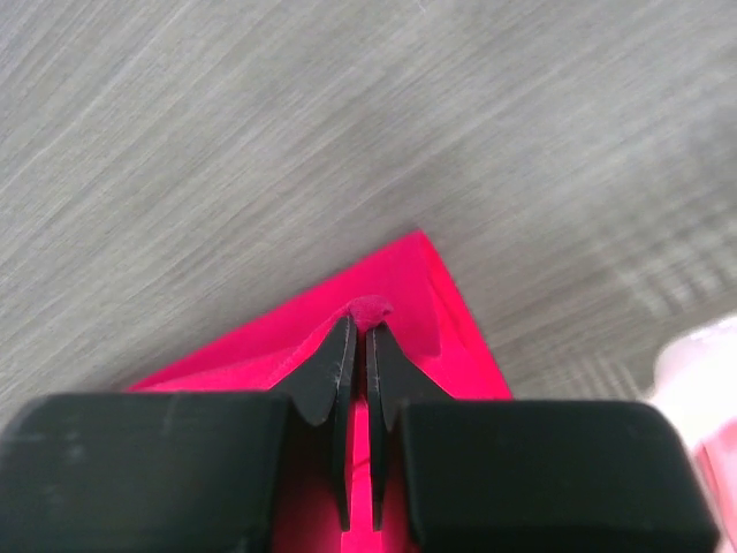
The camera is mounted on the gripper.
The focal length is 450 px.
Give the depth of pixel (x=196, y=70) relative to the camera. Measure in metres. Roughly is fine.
0.22 metres
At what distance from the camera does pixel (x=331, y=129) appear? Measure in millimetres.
210 millimetres
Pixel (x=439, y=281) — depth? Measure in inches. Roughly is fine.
8 inches
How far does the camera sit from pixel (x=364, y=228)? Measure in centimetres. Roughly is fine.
21 centimetres
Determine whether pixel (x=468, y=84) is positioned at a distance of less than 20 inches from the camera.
Yes
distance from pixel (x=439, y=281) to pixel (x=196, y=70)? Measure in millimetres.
158 millimetres
